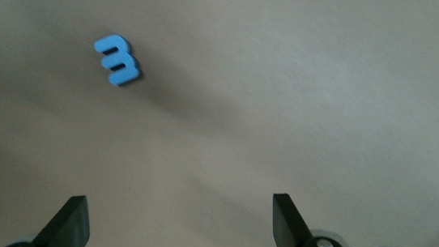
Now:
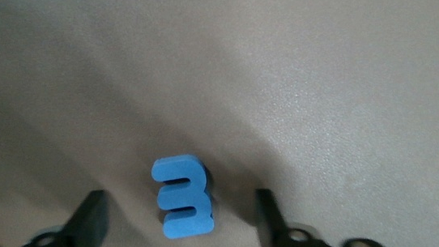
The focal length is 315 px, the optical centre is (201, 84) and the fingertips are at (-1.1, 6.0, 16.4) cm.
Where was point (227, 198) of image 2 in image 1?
[144, 57]
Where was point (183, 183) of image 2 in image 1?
[114, 52]
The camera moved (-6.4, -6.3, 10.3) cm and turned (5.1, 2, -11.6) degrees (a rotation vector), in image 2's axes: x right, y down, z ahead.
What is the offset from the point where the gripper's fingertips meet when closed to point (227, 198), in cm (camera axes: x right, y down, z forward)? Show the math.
In image 1: (144, 57)
Lens distortion: small
Corrected for the turn = (144, 57) rotated by (-5.1, -2, 11.6) degrees = (137, 73)
Disparity in y = 73 - 198 = -125 px
Pixels from centre = 73 - 84 = -11 px
Depth = (focal length · move down - pixels from centre · move ahead) / disparity = (315 · (-6.3) - (-11) · 10.3) / (-125) = (-1984.5 - (-113.3)) / (-125) = -1871.2 / (-125) = 15.0 cm
Right of the camera = (x - centre x) · depth / focal length = (227 - 201) · 15.0 / 315 = 1.2 cm
Down from the camera = (y - centre y) · depth / focal length = (198 - 84) · 15.0 / 315 = 5.4 cm
From the fingertips = (right, down, depth) - fingertips = (1.2, 5.4, 15.0) - (-1.1, 6.0, 16.4) = (2.3, -0.6, -1.4) cm
Between the fingers? maybe
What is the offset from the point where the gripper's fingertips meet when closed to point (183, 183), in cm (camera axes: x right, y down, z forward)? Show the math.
In image 1: (114, 52)
Lens distortion: small
Corrected for the turn = (114, 52) rotated by (-5.1, -2, 11.6) degrees = (108, 62)
Disparity in y = 62 - 183 = -121 px
Pixels from centre = 62 - 84 = -22 px
Depth = (focal length · move down - pixels from centre · move ahead) / disparity = (315 · (-6.3) - (-22) · 10.3) / (-121) = (-1984.5 - (-226.6)) / (-121) = -1757.9 / (-121) = 14.5 cm
Right of the camera = (x - centre x) · depth / focal length = (183 - 201) · 14.5 / 315 = -0.8 cm
Down from the camera = (y - centre y) · depth / focal length = (183 - 84) · 14.5 / 315 = 4.6 cm
From the fingertips = (right, down, depth) - fingertips = (-0.8, 4.6, 14.5) - (-1.1, 6.0, 16.4) = (0.3, -1.4, -1.9) cm
Between the fingers? maybe
